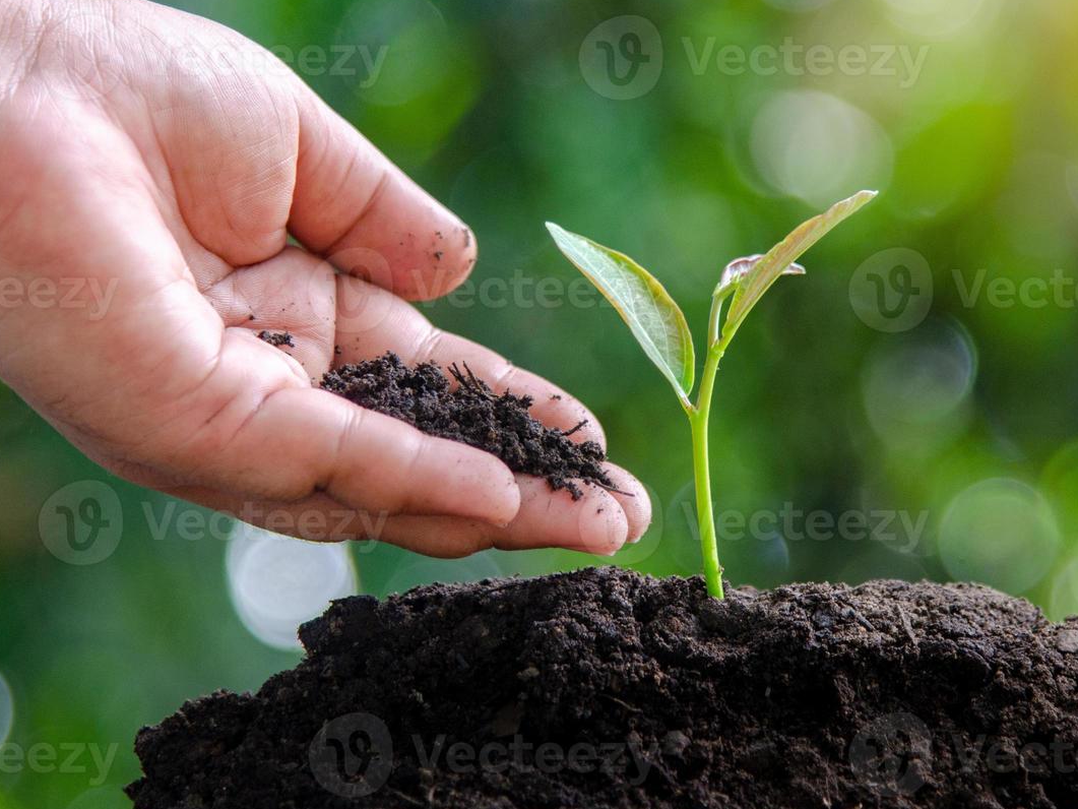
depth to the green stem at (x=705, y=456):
25.9 cm.
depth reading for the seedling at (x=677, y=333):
27.9 cm.
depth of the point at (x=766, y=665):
24.9 cm.
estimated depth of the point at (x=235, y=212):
31.3 cm.
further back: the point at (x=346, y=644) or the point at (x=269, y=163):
The point at (x=269, y=163).
